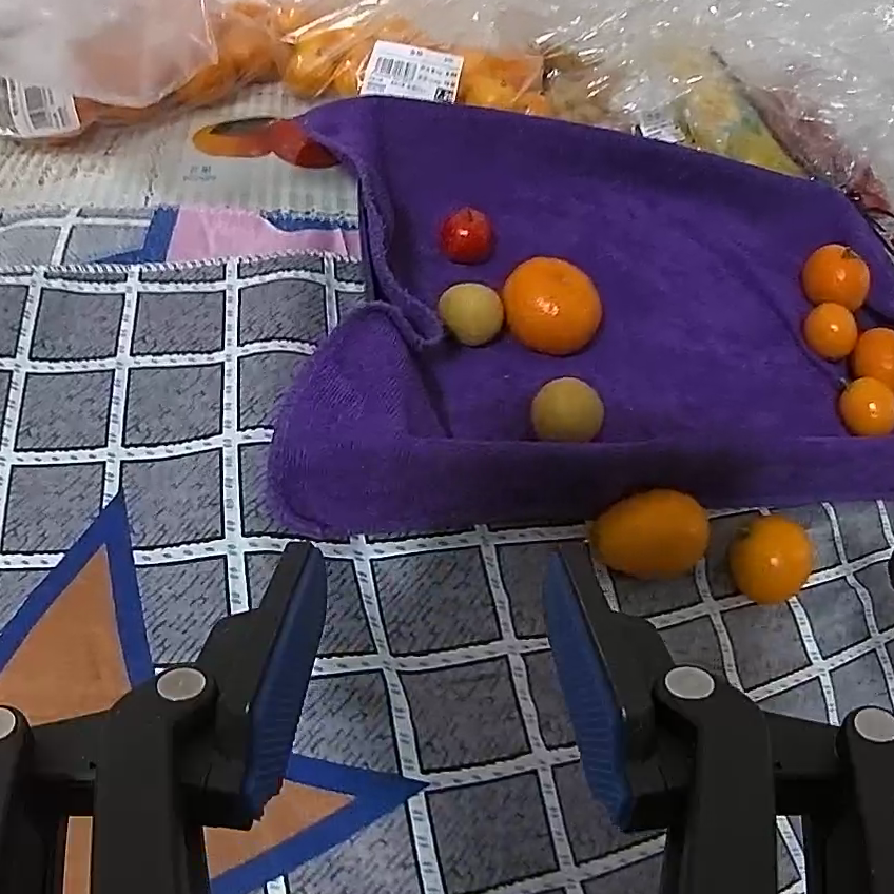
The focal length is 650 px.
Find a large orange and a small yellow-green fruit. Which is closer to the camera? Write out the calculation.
Large orange: pixel (552, 308), depth ≈ 25.0 cm
Small yellow-green fruit: pixel (564, 408), depth ≈ 22.6 cm
Depths: 22.6 < 25.0
Closer to the camera: small yellow-green fruit
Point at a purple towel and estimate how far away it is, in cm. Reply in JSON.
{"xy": [401, 427], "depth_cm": 19.3}
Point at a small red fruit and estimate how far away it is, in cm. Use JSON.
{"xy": [465, 236], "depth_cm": 27.9}
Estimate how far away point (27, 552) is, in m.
0.18
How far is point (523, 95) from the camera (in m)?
0.36
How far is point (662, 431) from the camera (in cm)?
25.9
